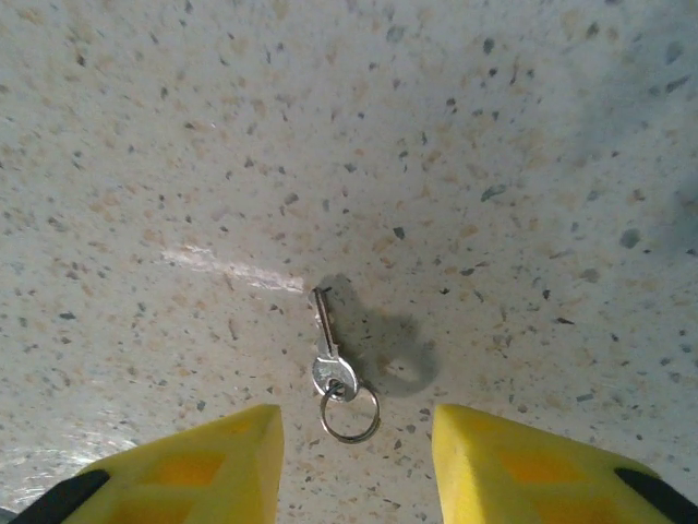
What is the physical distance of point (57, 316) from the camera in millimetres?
128

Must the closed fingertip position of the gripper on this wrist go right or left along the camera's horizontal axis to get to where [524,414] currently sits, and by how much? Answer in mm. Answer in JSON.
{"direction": "right", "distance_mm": 41}

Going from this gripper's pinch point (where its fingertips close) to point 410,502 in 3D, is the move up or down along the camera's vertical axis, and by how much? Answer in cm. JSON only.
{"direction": "down", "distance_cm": 3.3}

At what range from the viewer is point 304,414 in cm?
11.9

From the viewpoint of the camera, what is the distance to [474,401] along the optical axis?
0.347 ft

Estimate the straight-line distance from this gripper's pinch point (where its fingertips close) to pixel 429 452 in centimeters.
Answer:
3.3

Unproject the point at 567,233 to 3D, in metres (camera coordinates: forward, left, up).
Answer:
(0.088, -0.045, 0.007)

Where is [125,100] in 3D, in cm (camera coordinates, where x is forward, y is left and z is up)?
(10.0, 5.3, 3.9)

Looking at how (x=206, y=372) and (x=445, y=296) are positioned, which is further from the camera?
(x=206, y=372)

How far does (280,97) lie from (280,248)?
0.112ft

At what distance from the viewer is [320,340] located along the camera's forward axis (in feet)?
0.36

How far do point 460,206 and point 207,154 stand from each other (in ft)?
0.19

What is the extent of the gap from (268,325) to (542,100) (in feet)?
0.27

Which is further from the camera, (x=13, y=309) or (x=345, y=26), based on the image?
(x=13, y=309)

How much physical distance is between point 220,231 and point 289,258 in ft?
0.06

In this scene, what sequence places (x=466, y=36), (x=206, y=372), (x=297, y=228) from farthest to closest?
(x=206, y=372) → (x=297, y=228) → (x=466, y=36)

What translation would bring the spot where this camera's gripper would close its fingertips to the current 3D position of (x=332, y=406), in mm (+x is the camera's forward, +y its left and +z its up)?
(23, 6, -4)

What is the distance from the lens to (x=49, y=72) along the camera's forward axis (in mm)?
102

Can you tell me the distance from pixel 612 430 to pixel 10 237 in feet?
0.55

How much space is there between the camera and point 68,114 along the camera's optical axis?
0.342 feet

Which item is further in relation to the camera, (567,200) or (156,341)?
(156,341)

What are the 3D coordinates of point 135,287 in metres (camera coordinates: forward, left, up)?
(0.117, 0.059, -0.006)

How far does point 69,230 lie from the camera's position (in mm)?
116

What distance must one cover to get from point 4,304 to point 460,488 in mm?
142

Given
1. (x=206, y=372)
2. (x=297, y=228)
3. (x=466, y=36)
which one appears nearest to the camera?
(x=466, y=36)

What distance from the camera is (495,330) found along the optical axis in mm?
98

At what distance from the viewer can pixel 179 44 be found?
93mm
